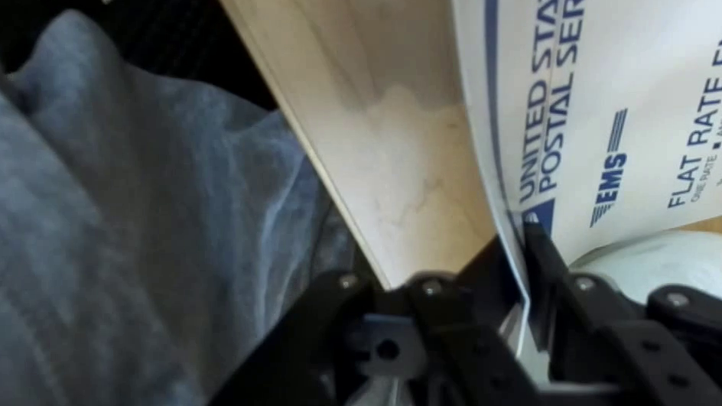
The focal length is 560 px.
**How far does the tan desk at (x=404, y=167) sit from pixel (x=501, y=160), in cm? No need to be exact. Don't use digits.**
three centimetres

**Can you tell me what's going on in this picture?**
A black gripper is holding the edge of a printed postal envelope above a light wooden surface, with rumpled grey-blue fabric off to the left.

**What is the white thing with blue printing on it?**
It looks like a flat rate envelope from the United States Postal Service.

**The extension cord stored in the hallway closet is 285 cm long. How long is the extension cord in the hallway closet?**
The extension cord is 285 cm long.

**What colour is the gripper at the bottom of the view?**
The gripper is mostly black.

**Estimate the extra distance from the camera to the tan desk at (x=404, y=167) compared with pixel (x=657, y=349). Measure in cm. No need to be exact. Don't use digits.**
seven centimetres

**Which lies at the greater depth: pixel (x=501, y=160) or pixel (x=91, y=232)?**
pixel (x=501, y=160)

